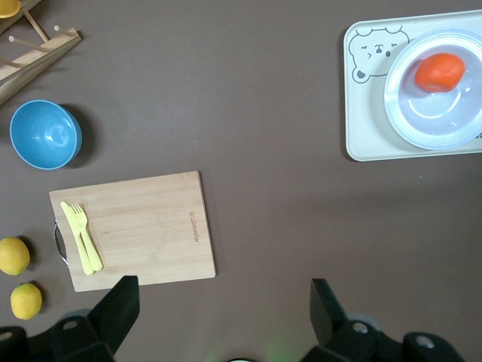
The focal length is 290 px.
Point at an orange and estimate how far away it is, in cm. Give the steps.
Location: (439, 72)
Edge pixels: (421, 63), (458, 82)
Size in pixels = √((458 − 421)² + (82 − 63)²) = 42 px
Actual size ≈ 7.4 cm
Depth = focal length × actual size ÷ size in pixels = 290 × 7.4 ÷ 42 = 51.1 cm
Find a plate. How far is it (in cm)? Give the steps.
Location: (435, 121)
Edge pixels: (433, 31), (433, 149)
Size in pixels = 149 − 31 = 118 px
Actual size ≈ 22.6 cm
Depth = focal length × actual size ÷ size in pixels = 290 × 22.6 ÷ 118 = 55.5 cm
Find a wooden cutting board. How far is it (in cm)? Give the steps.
Location: (147, 224)
Edge pixels: (64, 243), (206, 223)
Size in pixels = √((206 − 64)² + (243 − 223)²) = 143 px
Actual size ≈ 32.4 cm
Depth = focal length × actual size ÷ size in pixels = 290 × 32.4 ÷ 143 = 65.7 cm
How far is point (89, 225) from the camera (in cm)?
63.6
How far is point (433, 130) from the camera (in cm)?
58.5
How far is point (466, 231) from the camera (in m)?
0.619
